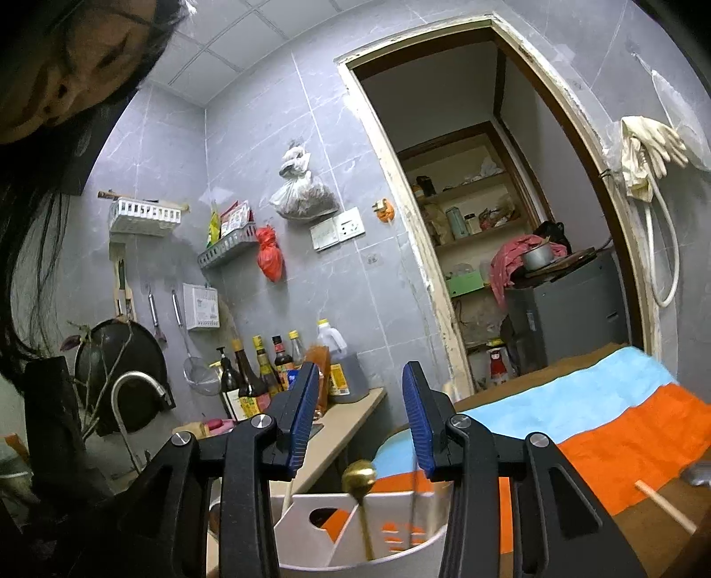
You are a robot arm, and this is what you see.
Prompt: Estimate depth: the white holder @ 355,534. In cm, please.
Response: About 13.3 cm.

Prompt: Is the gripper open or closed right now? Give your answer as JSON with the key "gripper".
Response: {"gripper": "open"}

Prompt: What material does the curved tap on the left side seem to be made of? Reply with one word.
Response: Metal

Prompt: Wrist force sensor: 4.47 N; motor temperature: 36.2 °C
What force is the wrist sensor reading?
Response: The wrist force sensor reads 4.47 N.

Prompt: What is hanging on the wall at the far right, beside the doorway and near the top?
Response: Pale rubber gloves

